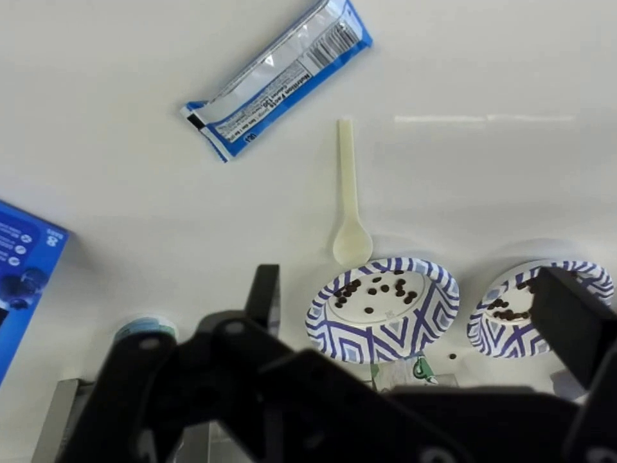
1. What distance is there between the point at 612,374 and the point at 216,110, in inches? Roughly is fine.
11 in.
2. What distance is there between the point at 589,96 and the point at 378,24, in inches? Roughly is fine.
7 in.
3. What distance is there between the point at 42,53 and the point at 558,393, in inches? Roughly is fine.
26 in.
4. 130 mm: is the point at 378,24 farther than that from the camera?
Yes.
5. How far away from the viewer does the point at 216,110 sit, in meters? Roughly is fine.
0.32 m.
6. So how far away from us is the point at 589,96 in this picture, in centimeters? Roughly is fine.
36 cm.
